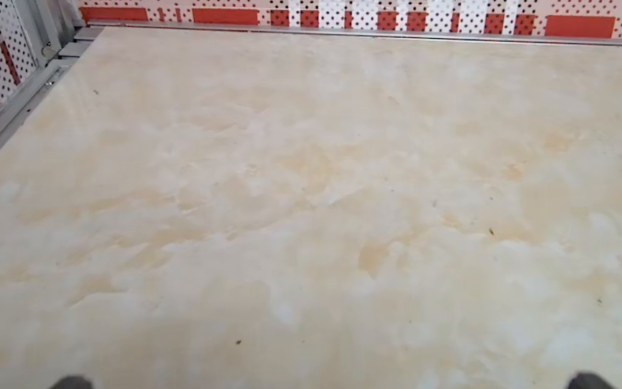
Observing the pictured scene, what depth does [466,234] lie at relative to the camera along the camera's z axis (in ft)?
0.899

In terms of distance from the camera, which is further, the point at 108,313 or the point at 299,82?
the point at 299,82

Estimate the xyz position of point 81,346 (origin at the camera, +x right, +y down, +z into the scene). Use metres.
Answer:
(-0.104, 0.062, 0.234)

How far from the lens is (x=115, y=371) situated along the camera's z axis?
0.741ft

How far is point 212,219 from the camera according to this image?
285 mm

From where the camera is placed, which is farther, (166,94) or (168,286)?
(166,94)

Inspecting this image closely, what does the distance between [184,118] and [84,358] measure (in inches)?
6.73

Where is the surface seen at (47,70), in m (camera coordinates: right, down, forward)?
(-0.235, -0.105, 0.430)

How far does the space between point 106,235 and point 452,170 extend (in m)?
0.210

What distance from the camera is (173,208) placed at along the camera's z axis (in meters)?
0.291

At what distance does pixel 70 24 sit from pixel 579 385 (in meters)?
0.524

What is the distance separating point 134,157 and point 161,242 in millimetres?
76

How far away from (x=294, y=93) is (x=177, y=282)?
0.171 m

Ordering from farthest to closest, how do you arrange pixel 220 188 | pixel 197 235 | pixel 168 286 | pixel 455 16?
pixel 455 16
pixel 220 188
pixel 197 235
pixel 168 286

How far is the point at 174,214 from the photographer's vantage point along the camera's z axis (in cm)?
28.8

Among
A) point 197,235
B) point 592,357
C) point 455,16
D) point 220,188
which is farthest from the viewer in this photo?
point 455,16

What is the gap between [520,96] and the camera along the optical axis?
14.37 inches

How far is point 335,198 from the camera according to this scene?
29.4cm

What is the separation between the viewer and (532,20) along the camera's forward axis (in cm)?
46.9

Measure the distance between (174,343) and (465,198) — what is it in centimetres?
17.8

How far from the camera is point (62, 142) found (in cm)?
33.5

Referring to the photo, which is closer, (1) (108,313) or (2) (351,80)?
(1) (108,313)

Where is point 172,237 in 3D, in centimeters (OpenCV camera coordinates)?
(-7.6, 2.1, 27.7)
